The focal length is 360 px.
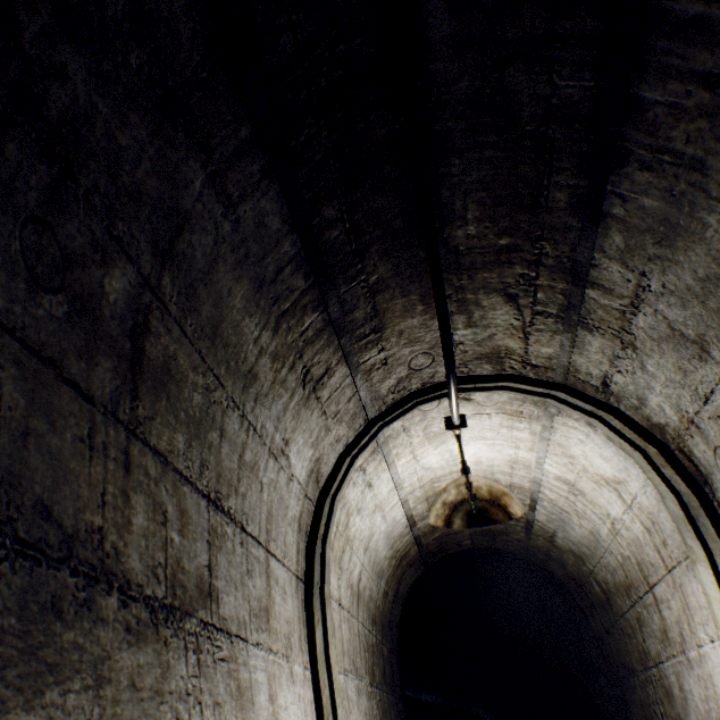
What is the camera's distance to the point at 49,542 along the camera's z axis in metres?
0.62

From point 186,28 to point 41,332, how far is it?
0.67 metres

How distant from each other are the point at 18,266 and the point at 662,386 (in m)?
1.85

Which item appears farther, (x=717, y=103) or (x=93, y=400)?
(x=717, y=103)

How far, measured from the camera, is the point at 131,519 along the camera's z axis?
31.2 inches

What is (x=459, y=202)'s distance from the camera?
1.14m

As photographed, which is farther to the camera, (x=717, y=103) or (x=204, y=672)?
(x=204, y=672)

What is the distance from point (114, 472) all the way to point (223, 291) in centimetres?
52

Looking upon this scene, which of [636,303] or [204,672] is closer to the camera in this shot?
[204,672]

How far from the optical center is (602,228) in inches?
43.3

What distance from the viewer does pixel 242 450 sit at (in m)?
1.20

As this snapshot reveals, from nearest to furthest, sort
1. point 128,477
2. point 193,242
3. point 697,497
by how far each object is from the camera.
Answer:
point 128,477 < point 193,242 < point 697,497

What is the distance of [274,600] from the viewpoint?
1.33m

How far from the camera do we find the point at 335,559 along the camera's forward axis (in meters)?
1.96

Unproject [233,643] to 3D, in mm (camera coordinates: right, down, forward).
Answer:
(-368, 824, 1057)

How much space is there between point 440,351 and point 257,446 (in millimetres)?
838

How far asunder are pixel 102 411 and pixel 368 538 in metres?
1.95

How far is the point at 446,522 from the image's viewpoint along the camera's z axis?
1723 mm

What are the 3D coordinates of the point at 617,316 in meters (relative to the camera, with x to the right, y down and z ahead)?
(0.89, -0.15, 1.26)

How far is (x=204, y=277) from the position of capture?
0.97m

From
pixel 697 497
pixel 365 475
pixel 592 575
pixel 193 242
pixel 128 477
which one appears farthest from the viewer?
pixel 592 575

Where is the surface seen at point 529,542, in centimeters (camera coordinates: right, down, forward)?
(137, 147, 294)

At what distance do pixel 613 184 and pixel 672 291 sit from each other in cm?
39
